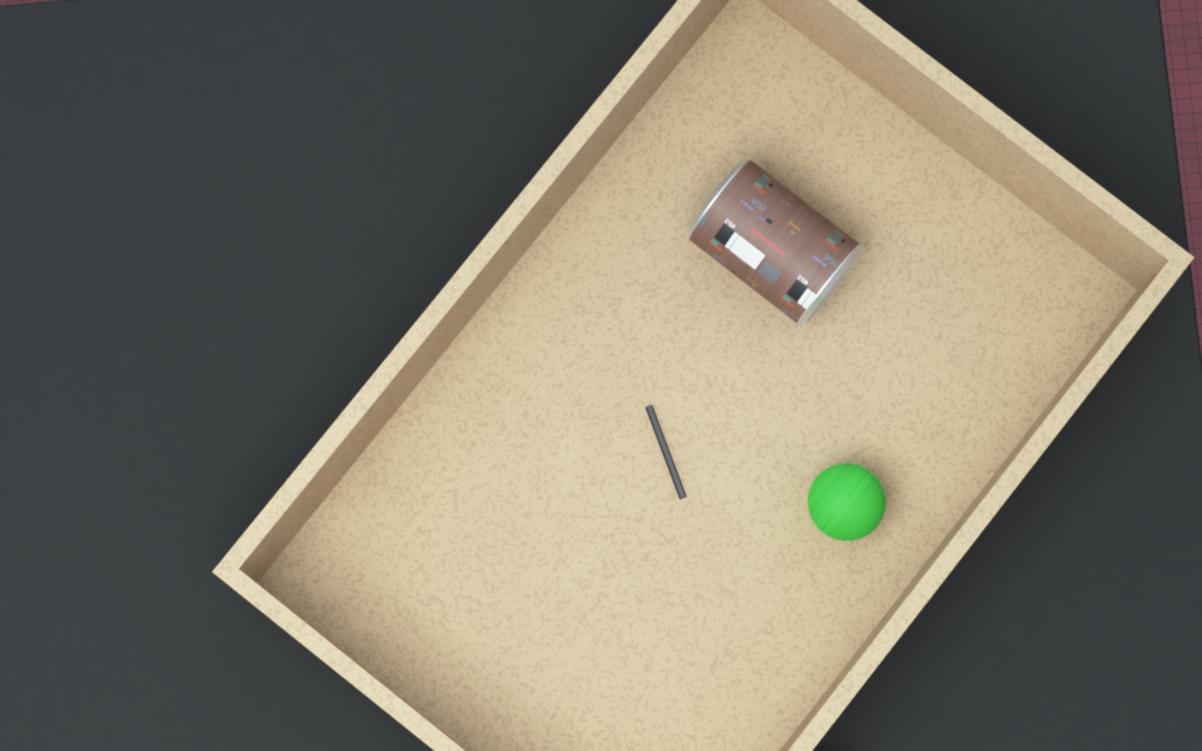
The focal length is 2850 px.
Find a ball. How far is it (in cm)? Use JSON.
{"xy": [846, 501], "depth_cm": 203.9}
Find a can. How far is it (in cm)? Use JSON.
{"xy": [774, 241], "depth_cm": 204.9}
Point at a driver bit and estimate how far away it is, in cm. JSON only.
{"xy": [666, 452], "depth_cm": 209.5}
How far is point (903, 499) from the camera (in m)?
2.096
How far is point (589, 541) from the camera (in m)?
2.090
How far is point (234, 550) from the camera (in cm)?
197.1
